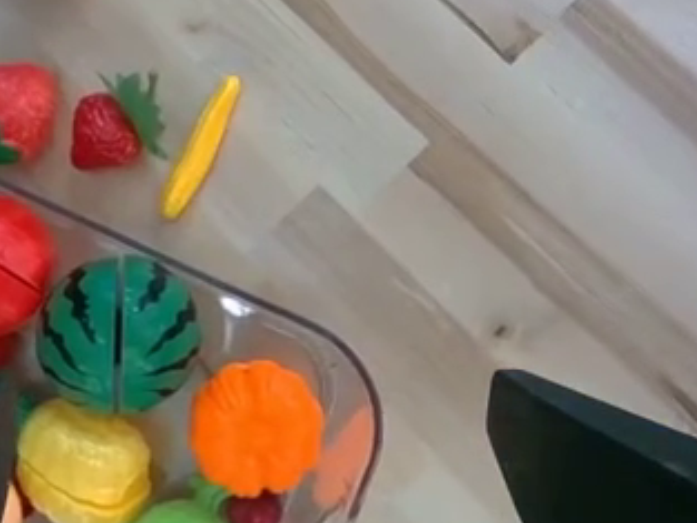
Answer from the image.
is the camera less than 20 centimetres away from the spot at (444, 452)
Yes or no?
No
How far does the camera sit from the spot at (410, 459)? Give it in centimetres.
30.5 centimetres
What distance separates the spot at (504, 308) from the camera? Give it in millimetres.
308 millimetres
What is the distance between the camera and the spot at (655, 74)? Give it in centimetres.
31.2 centimetres
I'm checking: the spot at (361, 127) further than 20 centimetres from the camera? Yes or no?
Yes
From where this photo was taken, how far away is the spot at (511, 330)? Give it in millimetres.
308 millimetres
